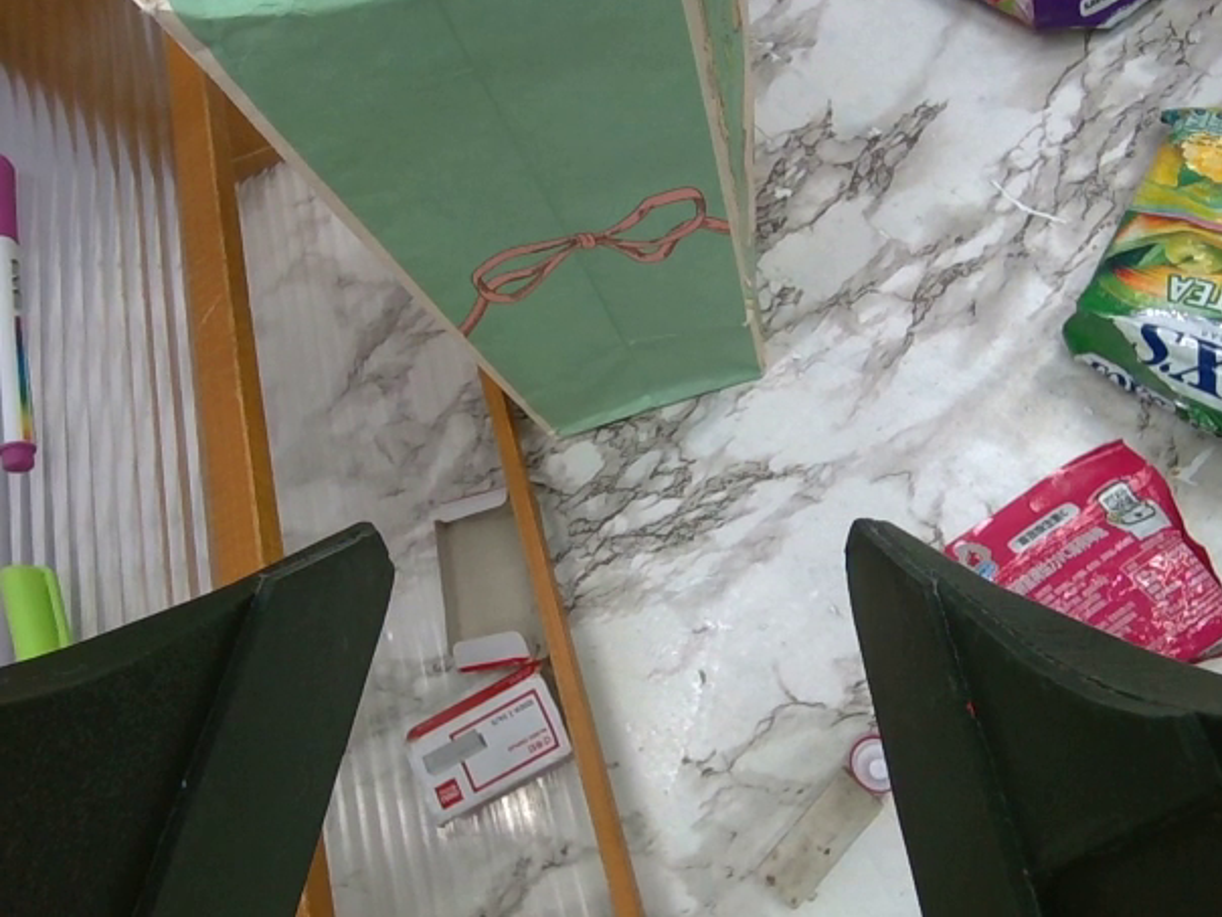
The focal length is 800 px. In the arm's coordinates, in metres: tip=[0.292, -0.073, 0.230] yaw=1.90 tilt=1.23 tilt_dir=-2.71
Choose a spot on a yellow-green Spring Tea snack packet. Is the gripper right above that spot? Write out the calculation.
Yellow-green Spring Tea snack packet: at (1184, 314)
Spot straight below the gripper: (771, 645)
Gap right in the image: about 0.174 m
Gap up in the image: about 0.117 m
Image right, in the arm's axes = (cos(yaw), sin(yaw)) = (cos(1.90), sin(1.90)) = (-0.323, 0.946)
Image up, in the arm's axes = (-sin(yaw), cos(yaw)) = (-0.946, -0.323)
Move = gap right * image right + gap up * image up = 0.174 * (-0.323, 0.946) + 0.117 * (-0.946, -0.323) = (-0.167, 0.127) m
New position = tip + move = (0.292, -0.073) + (-0.167, 0.127) = (0.125, 0.054) m
Length of the move = sqrt((-0.167)^2 + 0.127^2) = 0.210 m
Lined up (within 0.02 m)? 0.210 >= 0.02, so no
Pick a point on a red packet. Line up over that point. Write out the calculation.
Red packet: at (1095, 543)
Spot straight below the gripper: (771, 645)
Gap right in the image: about 0.131 m
Gap up in the image: about 0.032 m
Image right, in the arm's axes = (cos(yaw), sin(yaw)) = (cos(1.90), sin(1.90)) = (-0.323, 0.946)
Image up, in the arm's axes = (-sin(yaw), cos(yaw)) = (-0.946, -0.323)
Move = gap right * image right + gap up * image up = 0.131 * (-0.323, 0.946) + 0.032 * (-0.946, -0.323) = (-0.073, 0.114) m
New position = tip + move = (0.292, -0.073) + (-0.073, 0.114) = (0.219, 0.041) m
Length of the move = sqrt((-0.073)^2 + 0.114^2) = 0.135 m
Lined up before moving (within 0.02 m)? 0.135 >= 0.02, so no
